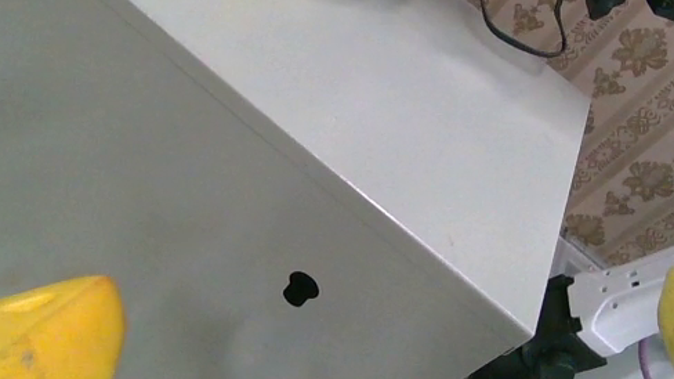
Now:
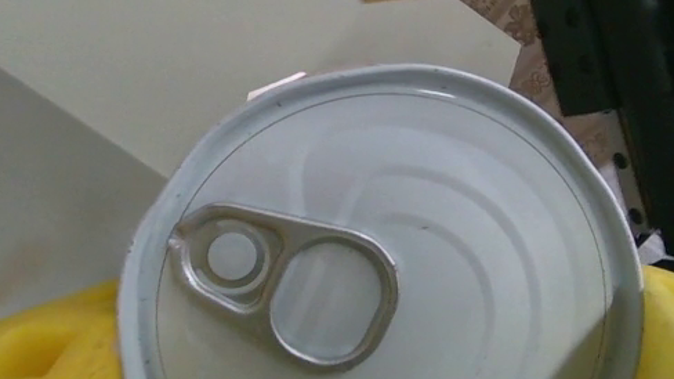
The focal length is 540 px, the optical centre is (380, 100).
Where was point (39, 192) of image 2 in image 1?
[150, 169]
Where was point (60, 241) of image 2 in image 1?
[151, 229]
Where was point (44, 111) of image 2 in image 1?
[192, 72]
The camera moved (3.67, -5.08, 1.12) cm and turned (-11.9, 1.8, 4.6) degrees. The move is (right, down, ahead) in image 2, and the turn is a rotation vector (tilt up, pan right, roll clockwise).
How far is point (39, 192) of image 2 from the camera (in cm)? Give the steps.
In image 1: (150, 169)
Lens distortion: small
Without the rotation = (150, 169) rotated by (11.9, -1.8, -4.6) degrees = (134, 76)
Parallax in y = 76 - 192 = -116 px
Pixels from centre = 76 - 100 = -24 px
Depth = (focal length × move down - pixels from centre × move ahead) / parallax = (540 × (-5.08) - (-24) × 1.12) / (-116) = (-2743.2 - (-26.88)) / (-116) = -2716.32 / (-116) = 23.4 cm
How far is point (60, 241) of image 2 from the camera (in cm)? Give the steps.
In image 1: (151, 229)
Lens distortion: small
Without the rotation = (151, 229) rotated by (11.9, -1.8, -4.6) degrees = (145, 134)
Parallax in y = 134 - 241 = -107 px
Pixels from centre = 134 - 100 = 34 px
Depth = (focal length × move down - pixels from centre × move ahead) / parallax = (540 × (-5.08) - 34 × 1.12) / (-107) = (-2743.2 - 38.08) / (-107) = -2781.28 / (-107) = 26.0 cm
